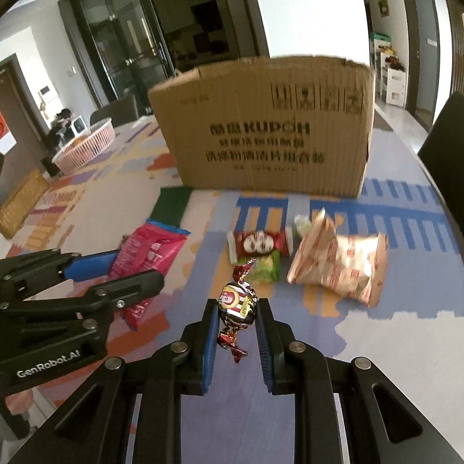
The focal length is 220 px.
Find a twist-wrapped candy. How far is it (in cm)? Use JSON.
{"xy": [238, 300], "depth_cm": 11.2}
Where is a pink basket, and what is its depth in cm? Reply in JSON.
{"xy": [70, 158], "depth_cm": 49.6}
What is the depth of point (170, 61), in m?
1.134
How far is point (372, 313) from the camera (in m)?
0.154
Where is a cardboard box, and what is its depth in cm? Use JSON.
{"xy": [282, 124], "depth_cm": 18.3}
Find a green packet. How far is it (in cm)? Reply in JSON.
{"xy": [264, 270], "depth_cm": 18.4}
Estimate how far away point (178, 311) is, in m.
0.194
